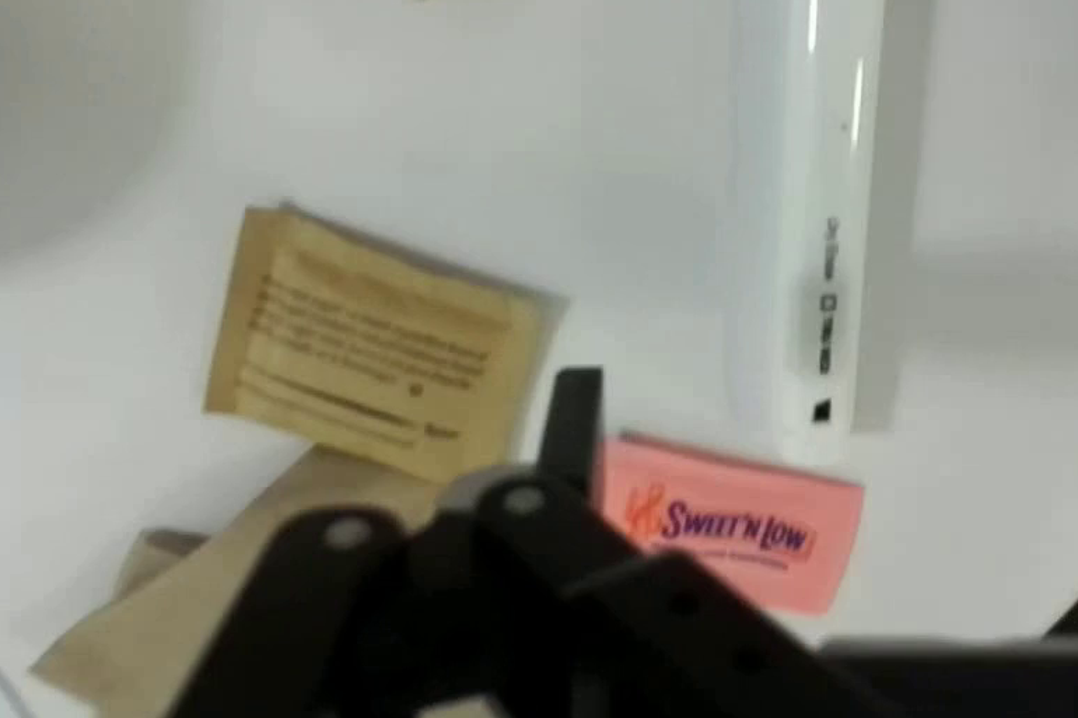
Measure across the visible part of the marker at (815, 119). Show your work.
Real size ≈ 1.8 cm
Opposite edges: (782, 118), (876, 123)
Size in pixels = √((876 - 782)² + (123 - 118)²) = 94 px
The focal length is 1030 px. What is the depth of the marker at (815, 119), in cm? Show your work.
Depth = focal length · real size / size in pixels = 1030 · 1.8 / 94 = 19.7 cm
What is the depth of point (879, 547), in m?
0.235
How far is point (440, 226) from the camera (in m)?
0.206
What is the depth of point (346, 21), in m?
0.194
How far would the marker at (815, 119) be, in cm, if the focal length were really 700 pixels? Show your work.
Depth = focal length · real size / size in pixels = 700 · 1.8 / 94 = 13.4 cm
